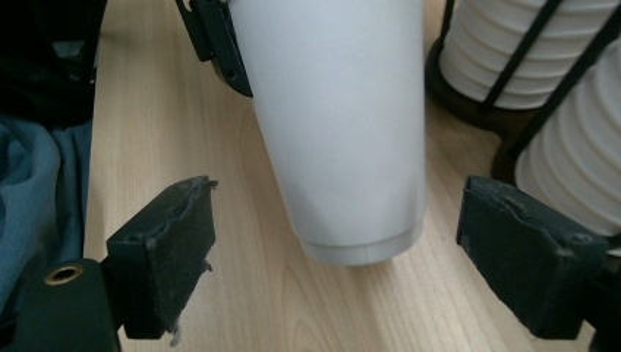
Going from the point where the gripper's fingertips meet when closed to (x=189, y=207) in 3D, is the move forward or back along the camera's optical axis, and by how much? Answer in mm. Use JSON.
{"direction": "back", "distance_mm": 35}

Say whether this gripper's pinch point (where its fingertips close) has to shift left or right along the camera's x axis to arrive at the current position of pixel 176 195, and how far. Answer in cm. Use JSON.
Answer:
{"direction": "left", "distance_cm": 4.3}

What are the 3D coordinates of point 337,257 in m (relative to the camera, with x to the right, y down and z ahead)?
(0.012, 0.035, 0.138)

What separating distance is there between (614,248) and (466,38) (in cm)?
13.7

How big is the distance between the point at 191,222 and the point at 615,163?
0.161m

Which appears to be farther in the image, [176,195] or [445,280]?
[445,280]

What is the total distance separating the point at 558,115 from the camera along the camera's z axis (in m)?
0.157

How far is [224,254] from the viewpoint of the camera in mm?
197

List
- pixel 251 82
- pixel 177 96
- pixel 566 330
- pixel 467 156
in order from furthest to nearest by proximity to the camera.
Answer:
pixel 177 96 > pixel 467 156 > pixel 251 82 > pixel 566 330

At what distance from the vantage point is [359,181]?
0.122m

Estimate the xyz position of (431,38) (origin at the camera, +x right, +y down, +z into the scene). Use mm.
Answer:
(104, -117, 272)

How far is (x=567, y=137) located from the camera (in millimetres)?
148

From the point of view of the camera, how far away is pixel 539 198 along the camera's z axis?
0.561 ft

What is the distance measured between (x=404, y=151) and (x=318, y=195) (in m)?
0.038

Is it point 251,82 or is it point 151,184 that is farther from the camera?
point 151,184

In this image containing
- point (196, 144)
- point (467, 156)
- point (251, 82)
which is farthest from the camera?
point (196, 144)

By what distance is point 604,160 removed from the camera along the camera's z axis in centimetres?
13.2

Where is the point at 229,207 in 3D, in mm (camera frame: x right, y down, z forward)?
(-54, 21, 212)

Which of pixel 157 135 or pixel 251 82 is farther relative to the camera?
pixel 157 135

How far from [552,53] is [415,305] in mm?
156

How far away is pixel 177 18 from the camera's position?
1.042ft

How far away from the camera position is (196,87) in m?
0.269

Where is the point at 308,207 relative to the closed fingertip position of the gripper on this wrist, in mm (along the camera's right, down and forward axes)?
(-9, 7, 21)

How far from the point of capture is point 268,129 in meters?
0.128

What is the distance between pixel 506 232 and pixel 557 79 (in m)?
0.166

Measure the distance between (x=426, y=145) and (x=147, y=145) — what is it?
8.18 inches

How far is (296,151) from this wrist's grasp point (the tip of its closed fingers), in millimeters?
24
